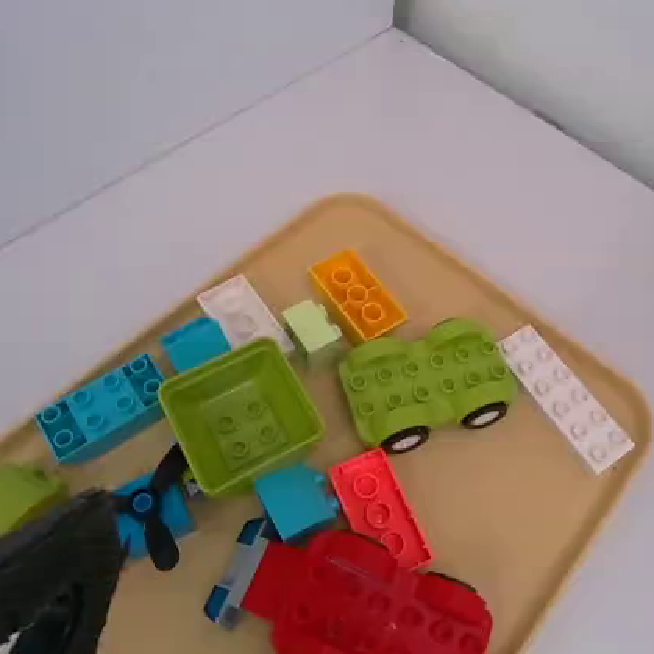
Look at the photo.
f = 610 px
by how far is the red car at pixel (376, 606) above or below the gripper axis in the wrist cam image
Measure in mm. down: 170 mm
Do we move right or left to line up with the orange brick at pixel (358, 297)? left
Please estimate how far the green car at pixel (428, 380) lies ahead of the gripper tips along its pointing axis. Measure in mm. about 222 mm
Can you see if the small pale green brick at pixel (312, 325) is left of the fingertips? yep
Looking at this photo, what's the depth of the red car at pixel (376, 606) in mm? about 270 mm
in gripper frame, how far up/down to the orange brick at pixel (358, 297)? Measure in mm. down: 94 mm
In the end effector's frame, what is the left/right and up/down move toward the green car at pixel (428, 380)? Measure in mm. right: 12 mm, then down: 122 mm
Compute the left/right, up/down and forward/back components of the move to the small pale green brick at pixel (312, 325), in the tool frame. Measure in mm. left: 54 mm, then down: 95 mm, then forward: 236 mm
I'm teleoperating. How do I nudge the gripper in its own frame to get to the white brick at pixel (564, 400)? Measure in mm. right: 93 mm, then down: 142 mm, then forward: 229 mm
